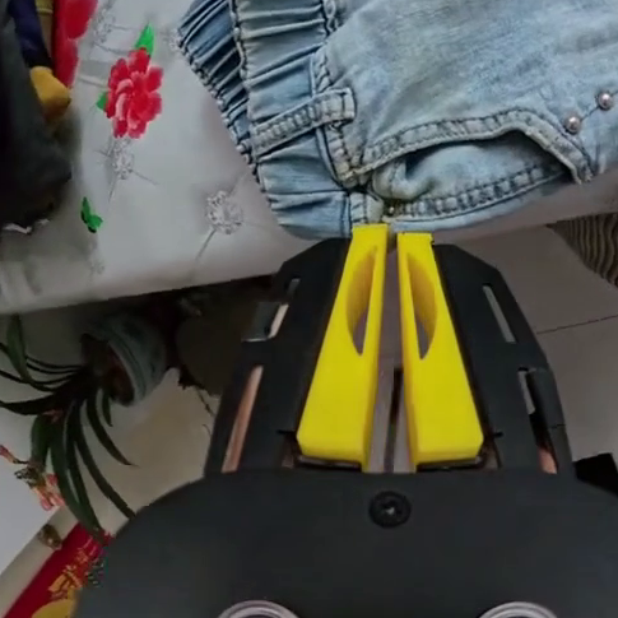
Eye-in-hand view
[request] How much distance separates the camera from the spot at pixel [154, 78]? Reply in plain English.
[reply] Measured from the camera, the spot at pixel [154, 78] is 12.1in away.
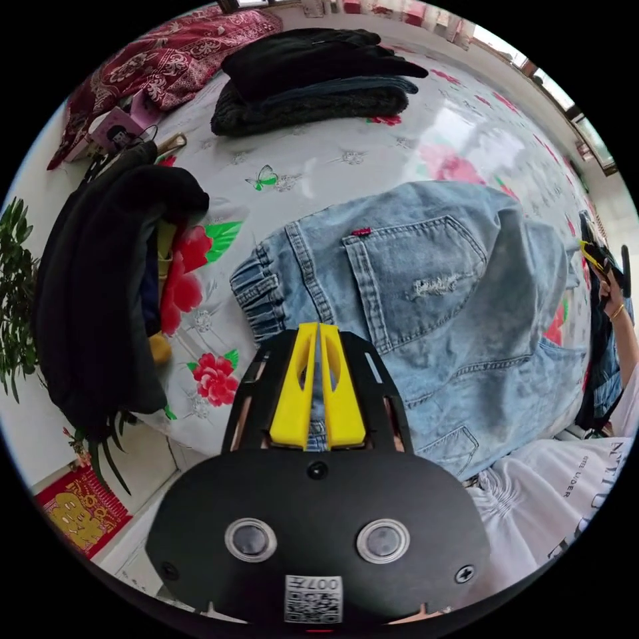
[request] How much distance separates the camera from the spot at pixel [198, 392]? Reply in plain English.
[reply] Measured from the camera, the spot at pixel [198, 392] is 11.8in away.
